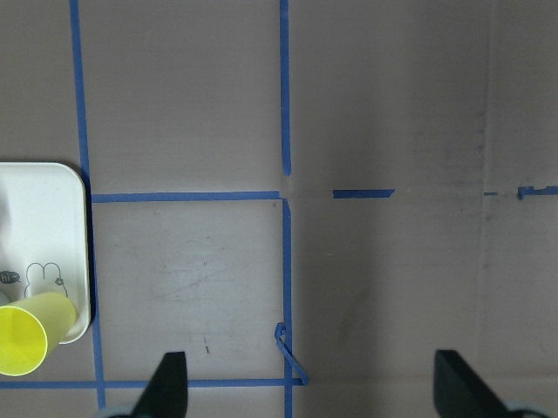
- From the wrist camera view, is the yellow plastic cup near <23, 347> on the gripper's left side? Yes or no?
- yes
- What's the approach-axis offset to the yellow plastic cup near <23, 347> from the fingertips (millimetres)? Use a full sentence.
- Only counting the approach direction, the yellow plastic cup near <23, 347> is forward of the fingertip plane by 288 mm.
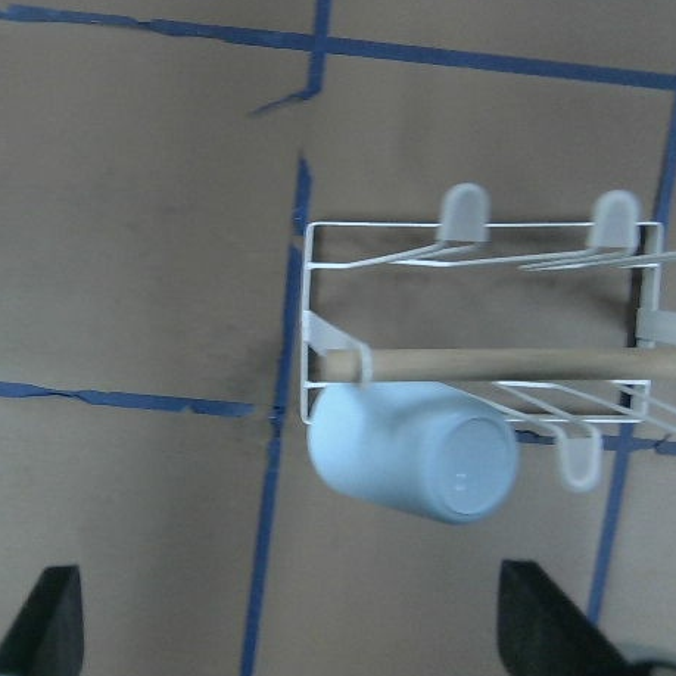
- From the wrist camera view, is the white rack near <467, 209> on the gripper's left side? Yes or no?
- no
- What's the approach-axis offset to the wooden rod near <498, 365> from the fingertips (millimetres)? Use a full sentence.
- Only counting the approach direction, the wooden rod near <498, 365> is forward of the fingertip plane by 120 mm.
